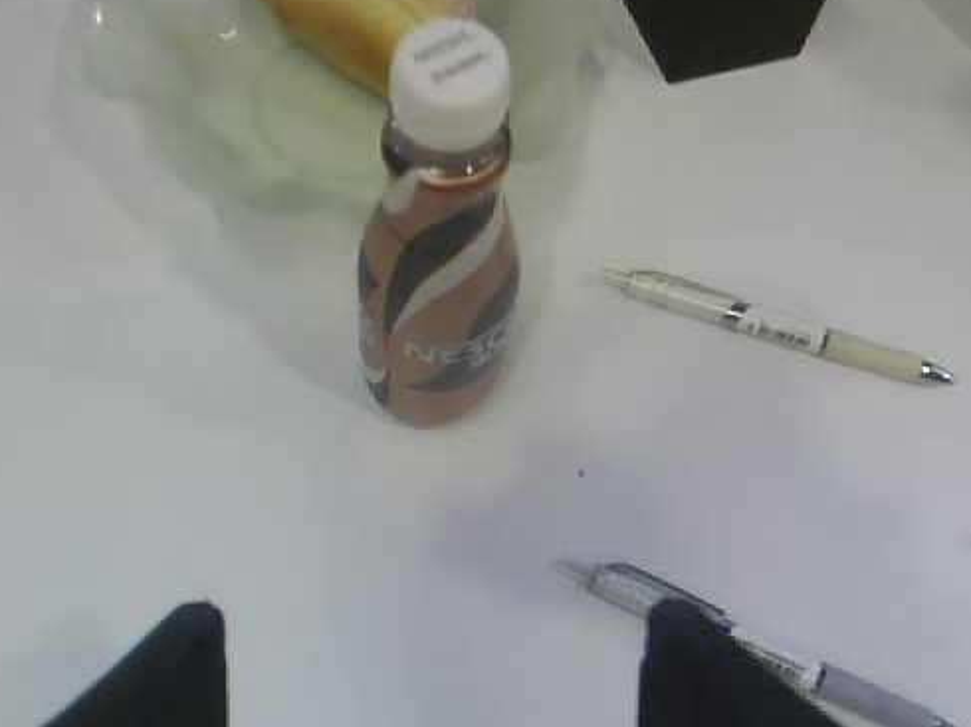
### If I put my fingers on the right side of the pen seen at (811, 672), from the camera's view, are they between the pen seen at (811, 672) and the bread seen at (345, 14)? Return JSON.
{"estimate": "no"}

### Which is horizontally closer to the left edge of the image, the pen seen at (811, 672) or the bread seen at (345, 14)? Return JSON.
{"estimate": "the bread"}

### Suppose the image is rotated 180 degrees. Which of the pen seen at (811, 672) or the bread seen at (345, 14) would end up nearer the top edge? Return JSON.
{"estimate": "the pen"}

